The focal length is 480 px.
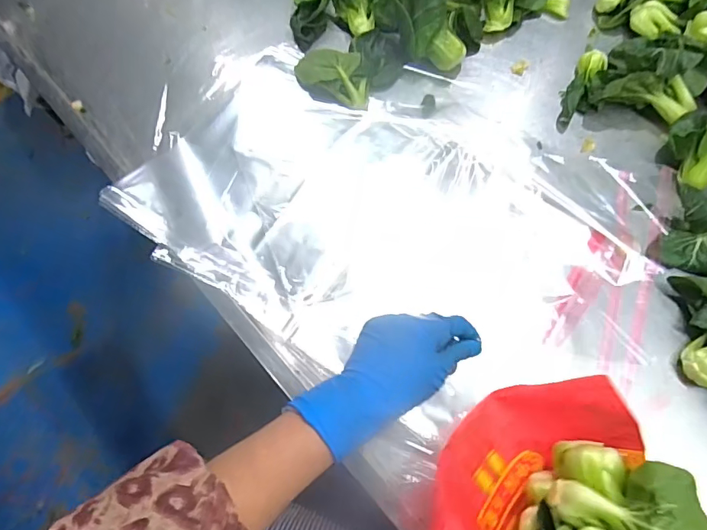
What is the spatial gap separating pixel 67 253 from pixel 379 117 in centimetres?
122.7

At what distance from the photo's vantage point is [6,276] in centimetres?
140.9

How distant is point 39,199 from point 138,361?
613mm

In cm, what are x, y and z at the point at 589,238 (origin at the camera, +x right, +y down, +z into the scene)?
(25.9, -2.9, 52.3)

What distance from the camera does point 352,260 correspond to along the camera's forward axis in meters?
0.524

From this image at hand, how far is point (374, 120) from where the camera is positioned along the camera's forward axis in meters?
0.582

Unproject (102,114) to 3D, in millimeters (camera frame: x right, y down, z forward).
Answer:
(-316, -189, 599)

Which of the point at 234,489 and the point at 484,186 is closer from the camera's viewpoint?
the point at 234,489

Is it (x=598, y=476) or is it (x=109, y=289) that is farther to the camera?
(x=109, y=289)

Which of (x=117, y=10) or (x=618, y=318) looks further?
(x=117, y=10)

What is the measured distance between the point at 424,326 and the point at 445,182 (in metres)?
0.227

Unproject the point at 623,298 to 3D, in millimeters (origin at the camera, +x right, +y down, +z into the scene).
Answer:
(286, 35, 504)

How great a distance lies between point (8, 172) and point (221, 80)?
129.5cm

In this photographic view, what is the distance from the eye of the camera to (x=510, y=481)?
0.414 m

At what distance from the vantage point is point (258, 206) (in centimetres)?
54.5

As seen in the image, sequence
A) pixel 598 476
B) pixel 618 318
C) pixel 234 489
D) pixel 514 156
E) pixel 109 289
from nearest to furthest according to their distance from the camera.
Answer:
pixel 234 489 < pixel 598 476 < pixel 618 318 < pixel 514 156 < pixel 109 289

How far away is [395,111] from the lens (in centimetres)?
58.5

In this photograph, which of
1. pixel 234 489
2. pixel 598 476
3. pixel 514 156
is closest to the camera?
pixel 234 489

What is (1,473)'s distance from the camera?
1256 millimetres

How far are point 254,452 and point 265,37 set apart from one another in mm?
536

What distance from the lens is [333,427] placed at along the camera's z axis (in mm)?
340

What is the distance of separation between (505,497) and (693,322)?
10.44 inches

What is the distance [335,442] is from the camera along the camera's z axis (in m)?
0.337
